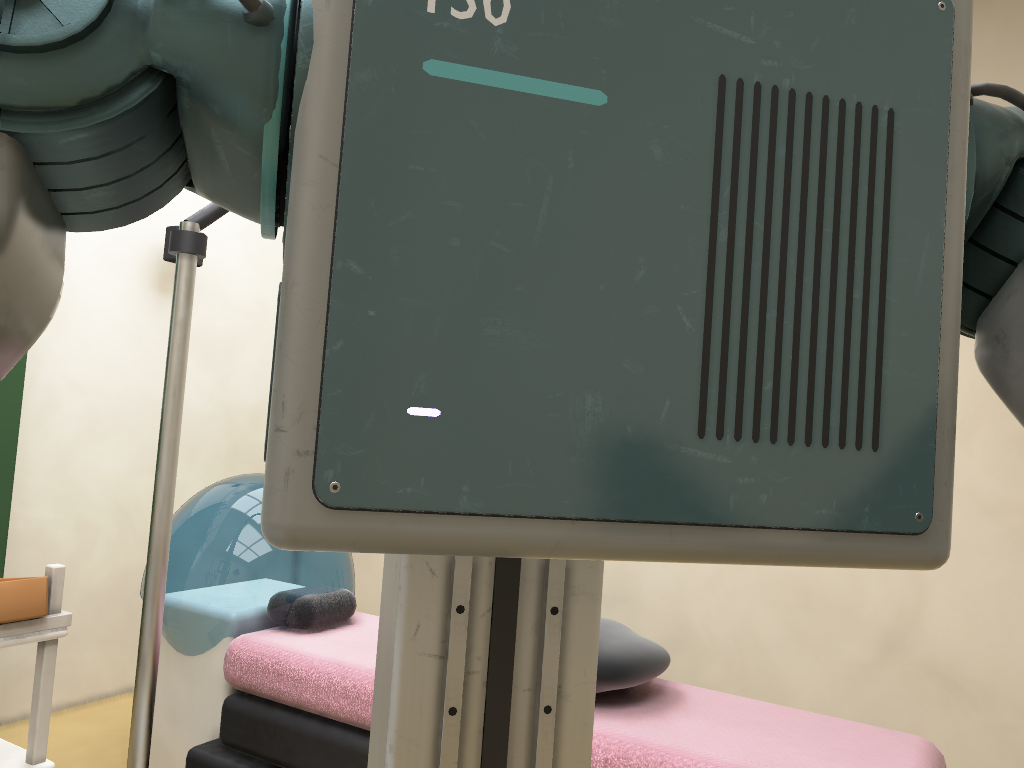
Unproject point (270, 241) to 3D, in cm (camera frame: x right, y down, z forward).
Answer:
(-121.4, -71.7, 416.9)

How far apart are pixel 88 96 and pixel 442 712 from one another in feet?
1.234

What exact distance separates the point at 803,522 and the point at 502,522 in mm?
125

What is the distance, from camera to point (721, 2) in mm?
334

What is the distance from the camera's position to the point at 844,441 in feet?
1.120

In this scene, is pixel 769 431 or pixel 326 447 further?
pixel 769 431

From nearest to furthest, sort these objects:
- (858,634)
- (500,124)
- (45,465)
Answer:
(500,124)
(858,634)
(45,465)

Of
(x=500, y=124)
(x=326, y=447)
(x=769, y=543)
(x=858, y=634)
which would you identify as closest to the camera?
(x=326, y=447)

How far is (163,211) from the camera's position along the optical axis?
3.629m

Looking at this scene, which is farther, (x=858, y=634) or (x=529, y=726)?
(x=858, y=634)

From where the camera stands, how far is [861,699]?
299.3cm

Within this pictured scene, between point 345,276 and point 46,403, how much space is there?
3.400 metres

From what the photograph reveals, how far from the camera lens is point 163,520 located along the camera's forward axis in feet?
7.440

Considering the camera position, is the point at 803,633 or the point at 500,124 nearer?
the point at 500,124

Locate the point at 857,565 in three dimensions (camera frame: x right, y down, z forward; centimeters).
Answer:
(14.5, 7.6, 34.7)

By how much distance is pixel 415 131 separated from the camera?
0.982 feet

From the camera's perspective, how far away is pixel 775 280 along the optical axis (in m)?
0.336

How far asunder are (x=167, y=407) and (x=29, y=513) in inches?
52.31

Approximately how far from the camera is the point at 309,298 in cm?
28.9

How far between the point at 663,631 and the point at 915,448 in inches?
126.47

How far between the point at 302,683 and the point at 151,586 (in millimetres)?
498

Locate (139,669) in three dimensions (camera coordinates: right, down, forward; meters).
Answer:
(-1.007, 0.772, 2.241)

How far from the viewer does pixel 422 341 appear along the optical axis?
29.7 centimetres
